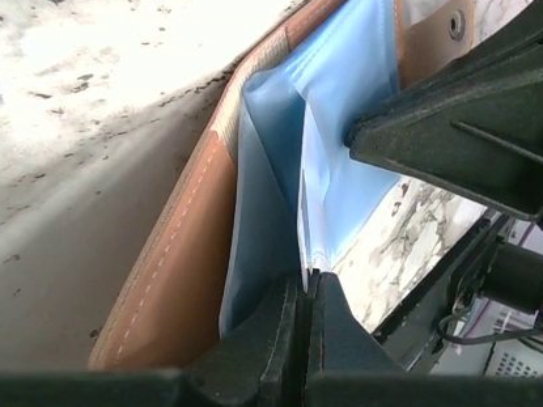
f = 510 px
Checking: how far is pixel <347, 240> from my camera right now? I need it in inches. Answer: 8.0
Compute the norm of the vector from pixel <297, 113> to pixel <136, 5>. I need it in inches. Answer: 2.1
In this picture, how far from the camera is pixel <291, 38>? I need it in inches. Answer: 5.7
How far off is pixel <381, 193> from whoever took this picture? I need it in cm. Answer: 21.7
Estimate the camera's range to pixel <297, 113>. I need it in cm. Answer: 14.6
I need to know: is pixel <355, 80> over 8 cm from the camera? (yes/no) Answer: Yes.
